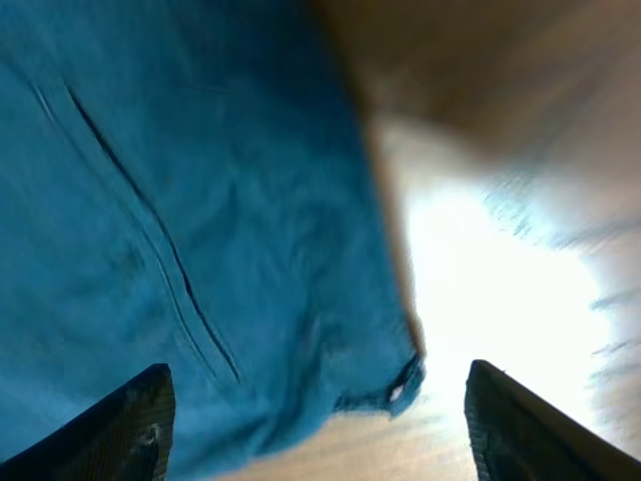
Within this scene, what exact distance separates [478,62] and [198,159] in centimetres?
9.7

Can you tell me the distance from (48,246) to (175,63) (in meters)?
0.105

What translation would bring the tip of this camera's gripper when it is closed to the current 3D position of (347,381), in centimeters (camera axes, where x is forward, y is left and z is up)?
(8.5, -1.2, -2.4)

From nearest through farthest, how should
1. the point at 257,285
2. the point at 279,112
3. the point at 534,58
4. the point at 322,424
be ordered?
1. the point at 534,58
2. the point at 279,112
3. the point at 257,285
4. the point at 322,424

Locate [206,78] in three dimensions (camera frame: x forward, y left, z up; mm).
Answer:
(144, 38, 54)

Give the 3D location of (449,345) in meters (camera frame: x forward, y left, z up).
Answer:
(0.164, -0.049, -0.040)

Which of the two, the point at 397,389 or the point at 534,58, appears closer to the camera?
the point at 534,58

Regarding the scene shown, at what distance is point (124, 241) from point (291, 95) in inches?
3.70

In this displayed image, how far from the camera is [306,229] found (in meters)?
0.154

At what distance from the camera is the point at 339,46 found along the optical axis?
131mm

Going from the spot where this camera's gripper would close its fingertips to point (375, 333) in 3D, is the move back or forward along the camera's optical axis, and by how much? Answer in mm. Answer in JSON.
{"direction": "forward", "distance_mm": 72}

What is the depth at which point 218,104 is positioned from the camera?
14.6 centimetres

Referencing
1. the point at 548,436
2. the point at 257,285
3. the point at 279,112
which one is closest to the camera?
the point at 548,436

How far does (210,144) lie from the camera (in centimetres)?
15.2

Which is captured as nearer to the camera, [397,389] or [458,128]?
[458,128]

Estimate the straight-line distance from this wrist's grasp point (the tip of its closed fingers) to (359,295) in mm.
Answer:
69

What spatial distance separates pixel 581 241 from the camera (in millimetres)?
137

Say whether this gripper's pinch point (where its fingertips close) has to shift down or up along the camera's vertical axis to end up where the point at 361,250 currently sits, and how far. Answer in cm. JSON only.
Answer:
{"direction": "up", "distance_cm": 3.1}

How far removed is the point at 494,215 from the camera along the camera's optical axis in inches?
5.54

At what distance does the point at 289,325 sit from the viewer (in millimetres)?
172

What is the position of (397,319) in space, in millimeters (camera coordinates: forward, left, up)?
(164, -29, -30)

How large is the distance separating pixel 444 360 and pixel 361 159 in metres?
0.084

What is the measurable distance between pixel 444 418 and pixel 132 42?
0.606 ft

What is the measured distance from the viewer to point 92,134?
16.5cm

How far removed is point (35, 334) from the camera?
0.214 metres

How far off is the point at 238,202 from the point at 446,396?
112 millimetres
